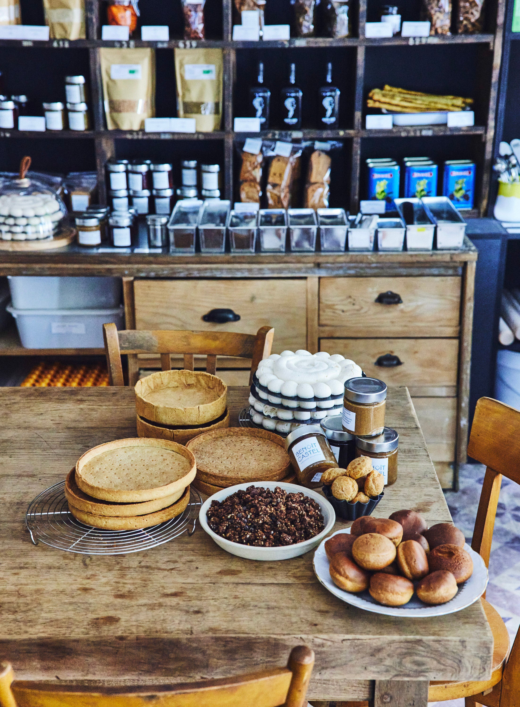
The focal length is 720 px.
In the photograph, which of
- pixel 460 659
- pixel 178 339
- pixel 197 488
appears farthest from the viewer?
pixel 178 339

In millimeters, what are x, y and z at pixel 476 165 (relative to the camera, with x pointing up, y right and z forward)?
(763, 875, 2912)

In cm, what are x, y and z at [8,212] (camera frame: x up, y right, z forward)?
(52, -93, 266)

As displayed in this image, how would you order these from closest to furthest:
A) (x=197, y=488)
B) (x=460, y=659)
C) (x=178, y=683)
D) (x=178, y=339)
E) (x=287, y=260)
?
(x=178, y=683)
(x=460, y=659)
(x=197, y=488)
(x=178, y=339)
(x=287, y=260)

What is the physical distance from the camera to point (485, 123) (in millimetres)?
2785

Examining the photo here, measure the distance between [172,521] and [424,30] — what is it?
2175 mm

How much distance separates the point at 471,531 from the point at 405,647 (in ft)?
5.43

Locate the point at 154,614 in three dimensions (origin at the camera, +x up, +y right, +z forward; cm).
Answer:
(-39, -16, 107)

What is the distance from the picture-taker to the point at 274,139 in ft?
9.31

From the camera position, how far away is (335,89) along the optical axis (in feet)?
9.10

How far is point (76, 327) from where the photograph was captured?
282 centimetres

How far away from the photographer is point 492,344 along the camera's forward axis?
284cm

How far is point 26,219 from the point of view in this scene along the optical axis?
8.74 ft

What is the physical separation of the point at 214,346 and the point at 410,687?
114cm

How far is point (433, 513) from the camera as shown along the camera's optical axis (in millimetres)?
1302

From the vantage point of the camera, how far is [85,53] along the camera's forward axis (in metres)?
2.98

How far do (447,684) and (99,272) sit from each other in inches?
72.8

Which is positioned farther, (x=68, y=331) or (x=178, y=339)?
(x=68, y=331)

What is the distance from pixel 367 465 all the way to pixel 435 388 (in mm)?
1531

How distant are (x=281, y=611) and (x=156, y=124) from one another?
2171mm

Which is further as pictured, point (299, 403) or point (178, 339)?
point (178, 339)

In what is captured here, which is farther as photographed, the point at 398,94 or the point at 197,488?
the point at 398,94

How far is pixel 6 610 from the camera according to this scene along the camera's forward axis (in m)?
1.08
